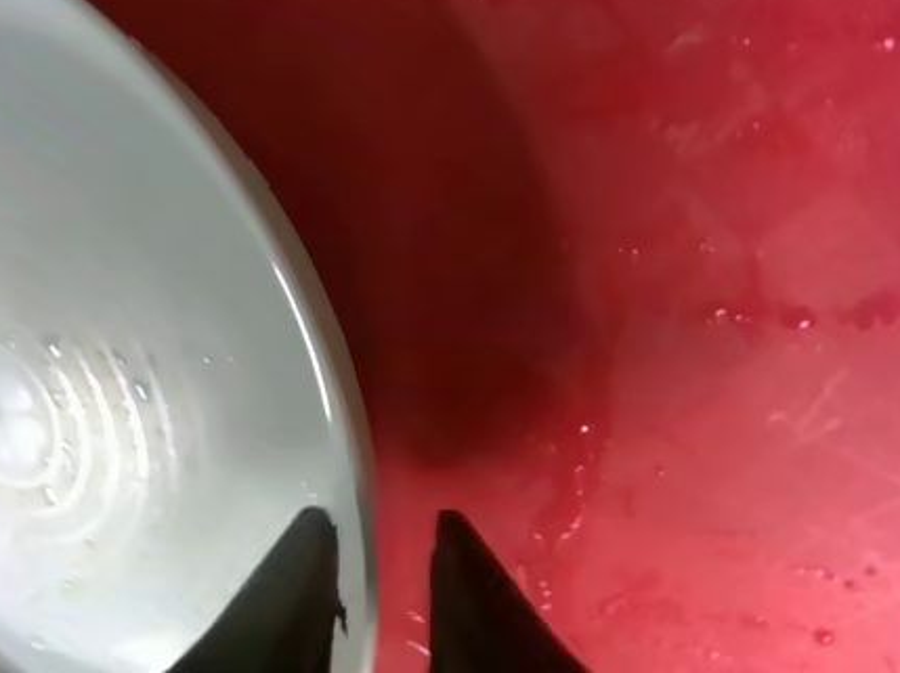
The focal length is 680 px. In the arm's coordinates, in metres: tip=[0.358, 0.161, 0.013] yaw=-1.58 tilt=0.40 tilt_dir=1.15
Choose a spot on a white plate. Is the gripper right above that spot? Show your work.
White plate: at (116, 357)
Where the gripper would land: (421, 473)
Error right in the picture ≈ -0.058 m
Error up in the picture ≈ 0.013 m
Picture right, in the arm's axes = (cos(yaw), sin(yaw)) = (cos(-1.58), sin(-1.58)) = (-0.009, -1.000)
Picture up, in the arm's axes = (-sin(yaw), cos(yaw)) = (1.000, -0.009)
Move = error right * picture right + error up * picture up = -0.058 * (-0.009, -1.000) + 0.013 * (1.000, -0.009) = (0.014, 0.058) m
New position = tip + move = (0.358, 0.161) + (0.014, 0.058) = (0.372, 0.219) m
Distance to move = sqrt(0.014^2 + 0.058^2) = 0.060 m
Lined up (within 0.02 m)? 0.060 >= 0.02, so no
